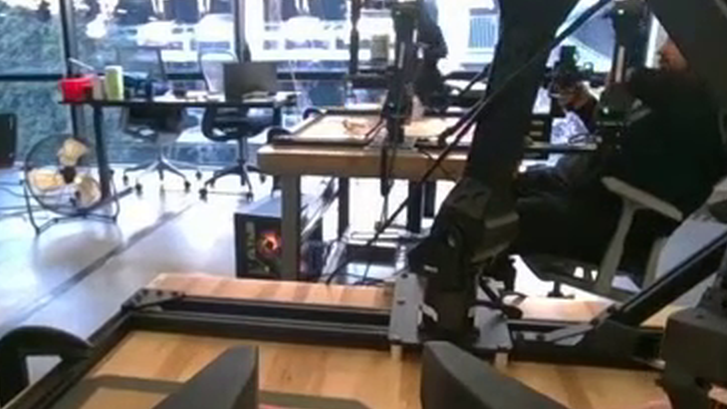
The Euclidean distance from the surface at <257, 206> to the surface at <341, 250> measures 0.50 m.
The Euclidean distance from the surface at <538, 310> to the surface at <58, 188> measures 4.55 m.
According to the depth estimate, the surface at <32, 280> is 3.38 m from the camera.
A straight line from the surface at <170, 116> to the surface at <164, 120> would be 0.06 m long.
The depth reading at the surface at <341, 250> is 2.81 m.
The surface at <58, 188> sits 4.61 m from the camera.
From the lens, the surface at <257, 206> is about 3.04 m away.
